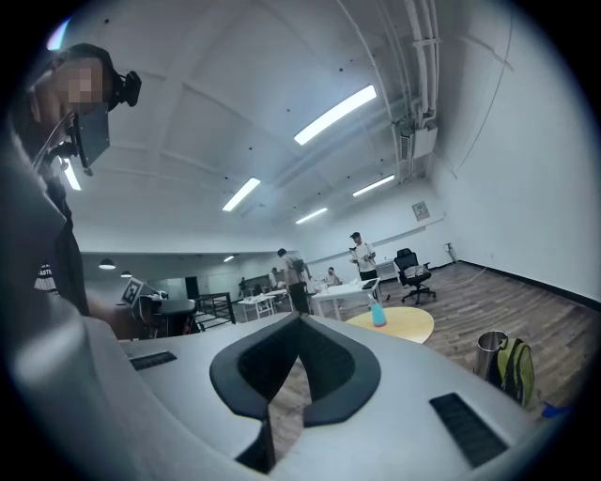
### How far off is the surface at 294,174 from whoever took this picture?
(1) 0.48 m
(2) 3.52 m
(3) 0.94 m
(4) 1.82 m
2

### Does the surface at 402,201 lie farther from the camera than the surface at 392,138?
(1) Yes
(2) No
1

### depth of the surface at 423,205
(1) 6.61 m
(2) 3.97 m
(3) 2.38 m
2

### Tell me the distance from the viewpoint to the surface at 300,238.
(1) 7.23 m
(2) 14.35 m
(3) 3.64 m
1

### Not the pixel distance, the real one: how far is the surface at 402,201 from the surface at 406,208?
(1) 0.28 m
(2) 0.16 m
1

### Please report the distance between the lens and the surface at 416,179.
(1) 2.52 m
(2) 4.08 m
2

